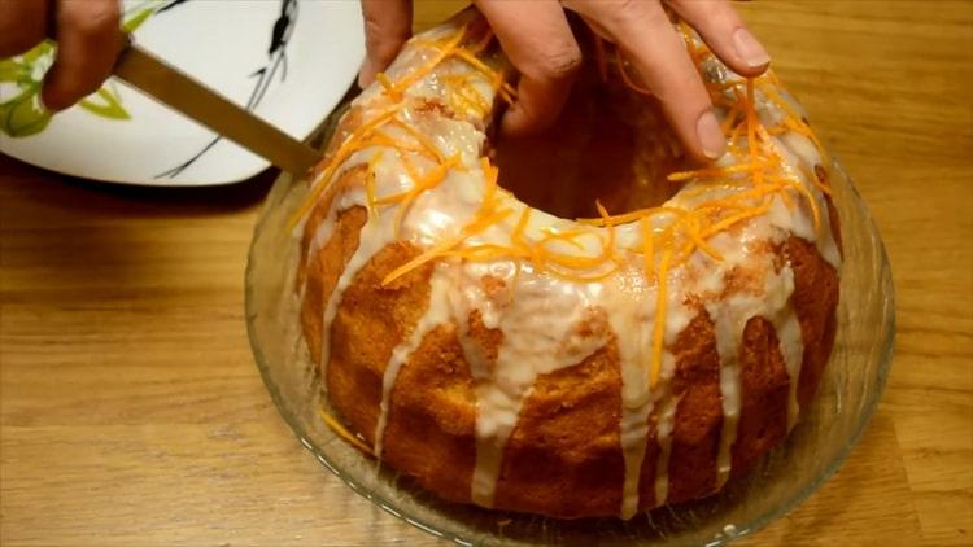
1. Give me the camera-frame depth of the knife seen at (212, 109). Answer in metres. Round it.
roughly 0.76 m
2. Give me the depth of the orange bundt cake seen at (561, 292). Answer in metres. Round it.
roughly 0.69 m
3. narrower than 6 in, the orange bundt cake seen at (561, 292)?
no
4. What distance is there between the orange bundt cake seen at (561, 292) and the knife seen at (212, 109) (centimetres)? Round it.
roughly 19 cm
